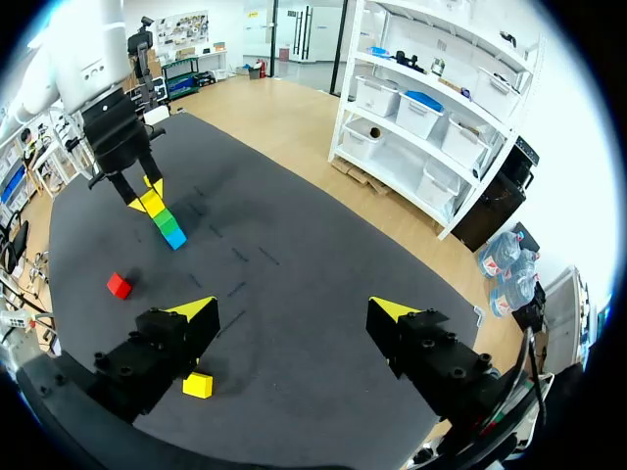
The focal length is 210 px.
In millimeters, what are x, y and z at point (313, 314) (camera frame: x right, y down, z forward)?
(18, 123, 276)

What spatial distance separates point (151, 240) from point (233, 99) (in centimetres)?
291.5

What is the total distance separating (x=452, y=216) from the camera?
1.228 m

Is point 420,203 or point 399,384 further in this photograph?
point 420,203

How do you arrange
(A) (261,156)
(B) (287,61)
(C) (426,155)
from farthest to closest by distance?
(B) (287,61) → (C) (426,155) → (A) (261,156)

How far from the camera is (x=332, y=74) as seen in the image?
258.9 cm

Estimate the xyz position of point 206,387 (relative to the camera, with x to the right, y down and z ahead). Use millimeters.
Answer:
(-114, 191, 174)

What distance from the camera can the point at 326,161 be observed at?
1688mm

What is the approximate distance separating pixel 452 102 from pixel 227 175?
1601mm

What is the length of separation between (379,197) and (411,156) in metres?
0.516

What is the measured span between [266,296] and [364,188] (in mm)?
1406

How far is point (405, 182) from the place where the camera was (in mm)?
1363

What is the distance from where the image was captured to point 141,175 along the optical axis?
1.382ft

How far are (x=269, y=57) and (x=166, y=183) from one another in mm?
4300

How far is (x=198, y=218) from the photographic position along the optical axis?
1.170ft

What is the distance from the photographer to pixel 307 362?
0.234m

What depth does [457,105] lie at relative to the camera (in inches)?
38.55

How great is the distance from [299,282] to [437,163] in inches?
59.96

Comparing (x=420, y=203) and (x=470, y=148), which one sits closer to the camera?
(x=470, y=148)

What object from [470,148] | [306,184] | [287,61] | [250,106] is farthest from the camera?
[287,61]

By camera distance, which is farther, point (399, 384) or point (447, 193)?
point (447, 193)

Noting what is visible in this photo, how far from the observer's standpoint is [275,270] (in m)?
0.313

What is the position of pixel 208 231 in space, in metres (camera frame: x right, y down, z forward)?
(-0.165, 0.006, 0.343)
